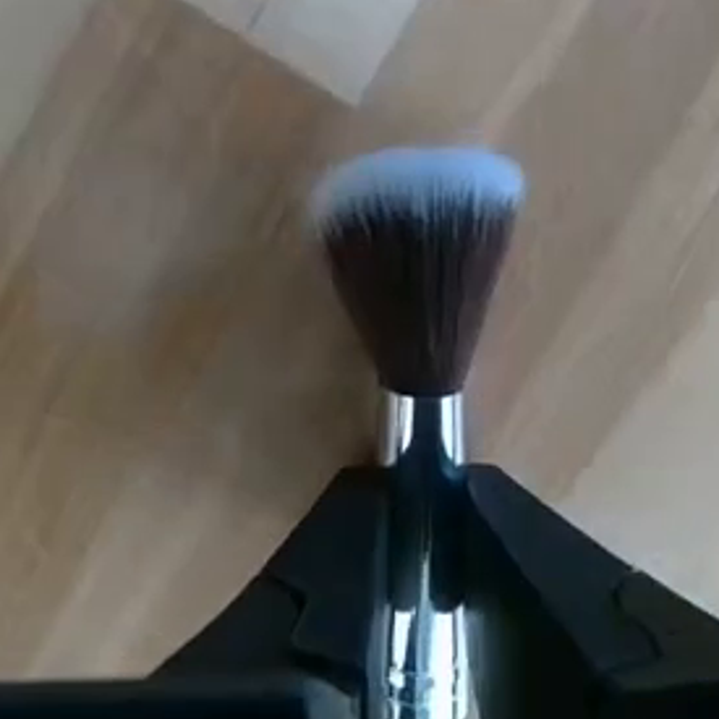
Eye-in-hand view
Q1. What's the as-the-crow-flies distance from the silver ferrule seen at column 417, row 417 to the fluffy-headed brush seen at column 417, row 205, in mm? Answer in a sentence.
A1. A straight line from the silver ferrule seen at column 417, row 417 to the fluffy-headed brush seen at column 417, row 205 would be 24 millimeters long.

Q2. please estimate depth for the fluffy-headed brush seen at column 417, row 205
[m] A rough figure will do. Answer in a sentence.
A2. The distance between the lens and the fluffy-headed brush seen at column 417, row 205 is 0.09 meters.

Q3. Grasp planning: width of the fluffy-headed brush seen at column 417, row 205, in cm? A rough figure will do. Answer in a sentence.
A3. The estimated width of the fluffy-headed brush seen at column 417, row 205 is 2 centimeters.

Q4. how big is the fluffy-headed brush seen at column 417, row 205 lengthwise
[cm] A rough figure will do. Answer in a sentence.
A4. From one end to the other, the fluffy-headed brush seen at column 417, row 205 is roughly 3 centimeters.

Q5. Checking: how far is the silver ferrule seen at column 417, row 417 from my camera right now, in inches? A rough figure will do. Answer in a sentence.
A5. The distance between the lens and the silver ferrule seen at column 417, row 417 is 4 inches.

